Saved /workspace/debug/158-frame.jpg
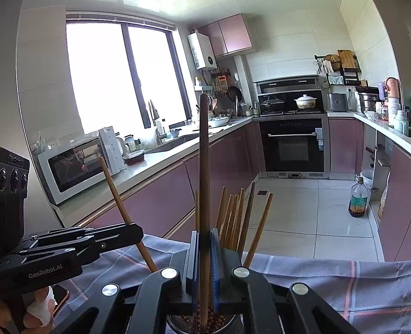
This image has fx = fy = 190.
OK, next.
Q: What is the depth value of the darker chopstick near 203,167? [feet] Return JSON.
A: {"estimate_ft": 0.4}
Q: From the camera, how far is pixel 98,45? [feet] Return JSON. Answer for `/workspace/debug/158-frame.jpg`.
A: {"estimate_ft": 4.1}
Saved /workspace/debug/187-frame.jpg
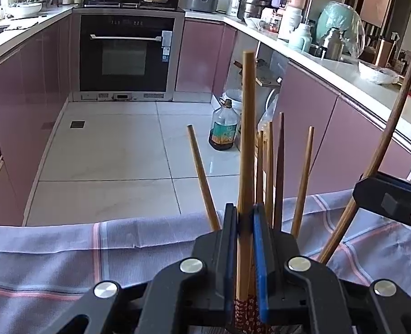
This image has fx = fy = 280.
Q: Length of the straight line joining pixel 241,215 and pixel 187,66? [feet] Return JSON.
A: {"estimate_ft": 7.5}
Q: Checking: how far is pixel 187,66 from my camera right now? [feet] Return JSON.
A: {"estimate_ft": 7.4}
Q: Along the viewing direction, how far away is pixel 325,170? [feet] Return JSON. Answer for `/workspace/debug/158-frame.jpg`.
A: {"estimate_ft": 6.4}
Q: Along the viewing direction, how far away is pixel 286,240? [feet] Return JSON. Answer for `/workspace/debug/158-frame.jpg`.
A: {"estimate_ft": 4.2}
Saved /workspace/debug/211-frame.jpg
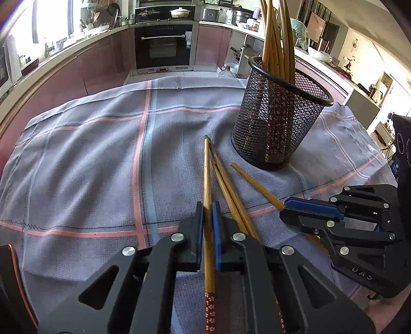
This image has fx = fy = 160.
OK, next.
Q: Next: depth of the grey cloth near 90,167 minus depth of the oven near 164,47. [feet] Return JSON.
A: {"estimate_ft": -4.9}
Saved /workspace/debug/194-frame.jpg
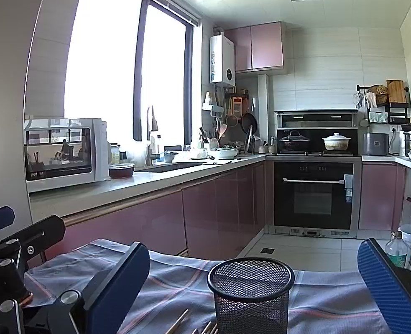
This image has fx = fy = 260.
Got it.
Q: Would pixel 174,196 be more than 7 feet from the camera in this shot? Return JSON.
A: {"estimate": false}
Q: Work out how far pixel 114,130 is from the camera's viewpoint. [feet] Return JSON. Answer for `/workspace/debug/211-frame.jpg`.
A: {"estimate_ft": 0.5}
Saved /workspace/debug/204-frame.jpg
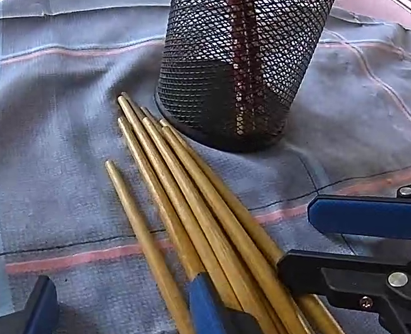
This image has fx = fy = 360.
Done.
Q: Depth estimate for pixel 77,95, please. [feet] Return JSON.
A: {"estimate_ft": 0.6}
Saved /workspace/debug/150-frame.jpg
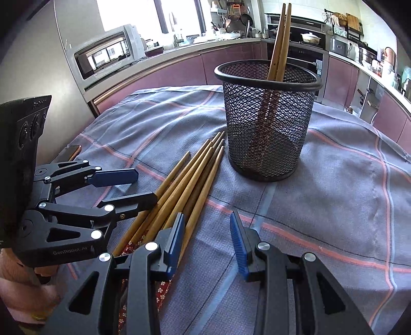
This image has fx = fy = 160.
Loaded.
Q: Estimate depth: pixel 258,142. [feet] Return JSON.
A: {"estimate_ft": 0.4}
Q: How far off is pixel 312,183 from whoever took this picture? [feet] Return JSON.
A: {"estimate_ft": 0.4}
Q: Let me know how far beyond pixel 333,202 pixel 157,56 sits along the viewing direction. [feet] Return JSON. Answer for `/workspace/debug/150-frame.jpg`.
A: {"estimate_ft": 1.5}
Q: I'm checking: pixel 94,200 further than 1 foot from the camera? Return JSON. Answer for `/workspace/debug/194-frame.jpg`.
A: {"estimate": true}
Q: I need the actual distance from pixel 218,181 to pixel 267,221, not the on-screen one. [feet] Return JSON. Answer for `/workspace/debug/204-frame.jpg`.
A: {"estimate_ft": 0.1}
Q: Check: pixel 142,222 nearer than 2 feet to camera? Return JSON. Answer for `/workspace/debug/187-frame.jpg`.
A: {"estimate": true}
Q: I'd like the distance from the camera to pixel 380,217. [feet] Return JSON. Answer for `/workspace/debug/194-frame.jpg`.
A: {"estimate_ft": 6.3}
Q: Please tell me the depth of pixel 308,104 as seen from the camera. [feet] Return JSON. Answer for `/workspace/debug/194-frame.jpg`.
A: {"estimate_ft": 8.8}
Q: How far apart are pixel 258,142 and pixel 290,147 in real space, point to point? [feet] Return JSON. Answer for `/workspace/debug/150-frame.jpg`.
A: {"estimate_ft": 0.1}
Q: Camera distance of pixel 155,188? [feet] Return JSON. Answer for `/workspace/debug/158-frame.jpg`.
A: {"estimate_ft": 3.0}
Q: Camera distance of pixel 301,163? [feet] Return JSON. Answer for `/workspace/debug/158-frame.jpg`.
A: {"estimate_ft": 6.9}
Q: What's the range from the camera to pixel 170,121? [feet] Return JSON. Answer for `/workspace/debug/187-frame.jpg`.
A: {"estimate_ft": 7.0}
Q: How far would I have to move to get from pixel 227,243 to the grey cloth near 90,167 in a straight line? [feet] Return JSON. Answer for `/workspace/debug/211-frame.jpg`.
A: {"estimate_ft": 0.5}
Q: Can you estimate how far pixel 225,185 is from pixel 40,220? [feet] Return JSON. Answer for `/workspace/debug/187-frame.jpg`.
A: {"estimate_ft": 3.4}
